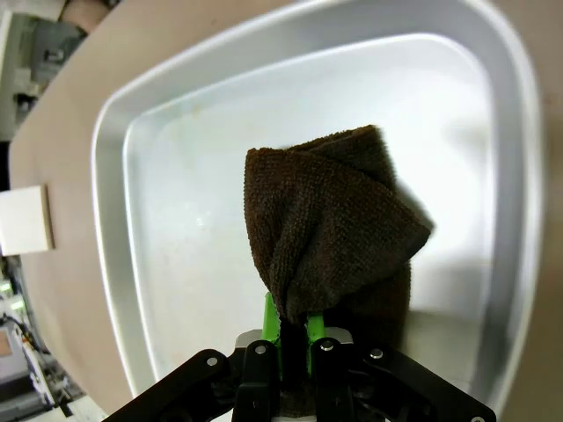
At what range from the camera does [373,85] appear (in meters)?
0.13

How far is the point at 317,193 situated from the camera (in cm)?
12.2

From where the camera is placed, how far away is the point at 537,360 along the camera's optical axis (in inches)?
3.96

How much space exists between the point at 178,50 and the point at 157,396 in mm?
217

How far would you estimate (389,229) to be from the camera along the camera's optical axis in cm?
12.0

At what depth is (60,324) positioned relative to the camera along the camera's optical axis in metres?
0.51

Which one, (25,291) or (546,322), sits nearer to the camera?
(546,322)

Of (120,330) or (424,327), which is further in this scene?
(120,330)

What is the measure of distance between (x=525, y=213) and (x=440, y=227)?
39 mm

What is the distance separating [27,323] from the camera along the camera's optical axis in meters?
1.58

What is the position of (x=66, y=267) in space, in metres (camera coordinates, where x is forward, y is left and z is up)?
(0.405, 0.324, -0.077)

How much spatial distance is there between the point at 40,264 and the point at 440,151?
0.71 m

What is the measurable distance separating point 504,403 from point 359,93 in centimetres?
15.0

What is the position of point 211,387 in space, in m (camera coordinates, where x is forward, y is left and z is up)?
(0.092, 0.022, -0.055)

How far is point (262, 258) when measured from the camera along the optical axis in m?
0.13

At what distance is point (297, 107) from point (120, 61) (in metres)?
0.21

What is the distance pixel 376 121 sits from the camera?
0.13 metres

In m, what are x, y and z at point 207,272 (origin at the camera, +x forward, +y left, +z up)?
(0.209, 0.050, -0.038)

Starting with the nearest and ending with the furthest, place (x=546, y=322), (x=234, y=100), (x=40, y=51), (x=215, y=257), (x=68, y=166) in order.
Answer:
(x=546, y=322), (x=234, y=100), (x=215, y=257), (x=68, y=166), (x=40, y=51)

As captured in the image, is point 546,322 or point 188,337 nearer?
point 546,322

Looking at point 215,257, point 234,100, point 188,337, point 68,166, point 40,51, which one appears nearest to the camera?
point 234,100

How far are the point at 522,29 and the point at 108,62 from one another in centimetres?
33.5

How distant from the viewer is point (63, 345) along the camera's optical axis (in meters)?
0.53
